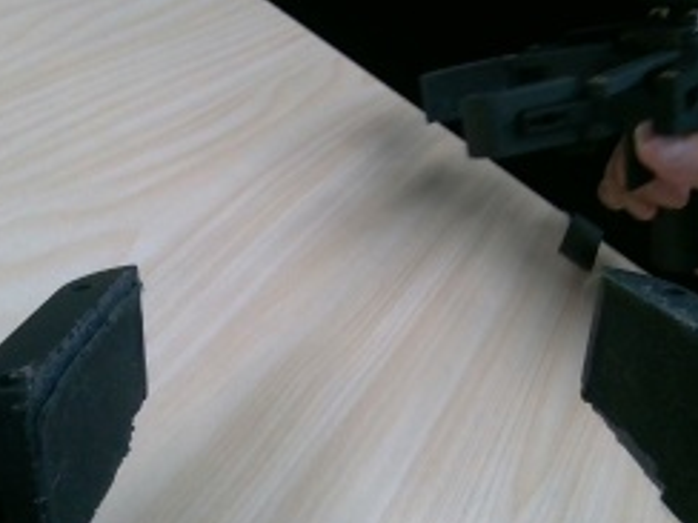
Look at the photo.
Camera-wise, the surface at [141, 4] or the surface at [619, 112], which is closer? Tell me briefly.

the surface at [619, 112]

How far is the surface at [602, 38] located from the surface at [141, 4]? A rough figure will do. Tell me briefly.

Estimated: 24 cm.

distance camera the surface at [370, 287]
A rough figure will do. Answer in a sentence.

The surface at [370, 287] sits about 26 cm away.

